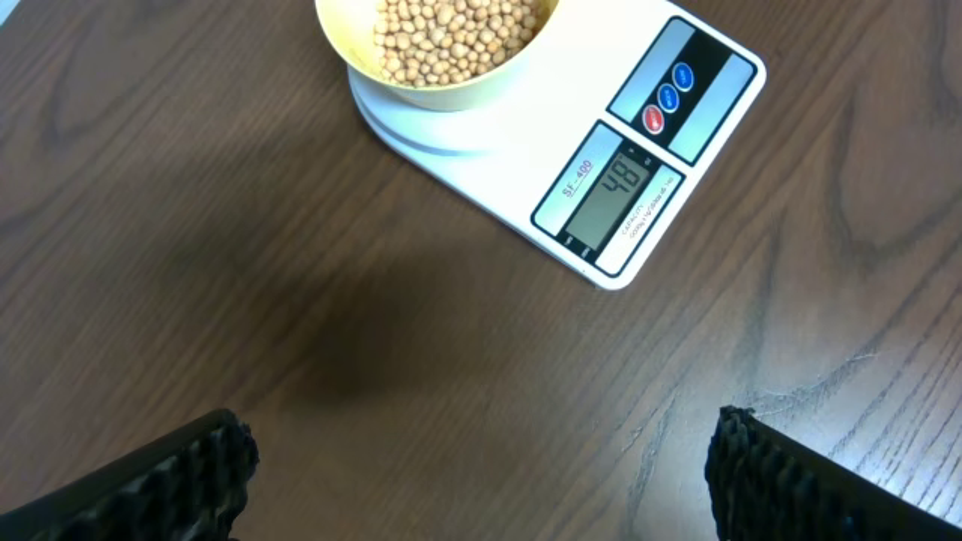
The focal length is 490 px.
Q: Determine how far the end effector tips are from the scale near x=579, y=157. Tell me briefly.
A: roughly 19.5 cm
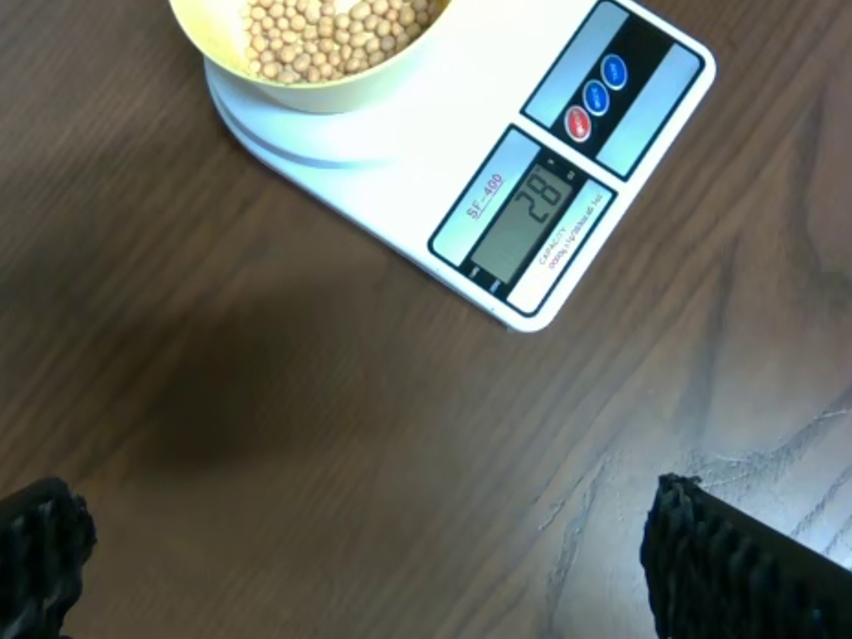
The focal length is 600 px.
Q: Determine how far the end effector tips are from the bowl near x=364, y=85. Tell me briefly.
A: roughly 16.7 cm
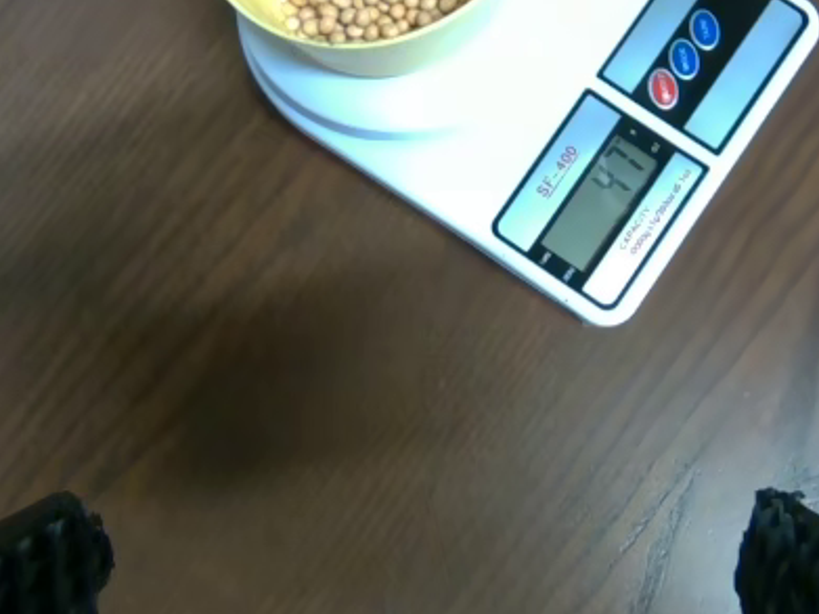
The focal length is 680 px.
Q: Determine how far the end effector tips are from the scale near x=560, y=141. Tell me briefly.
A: roughly 19.5 cm
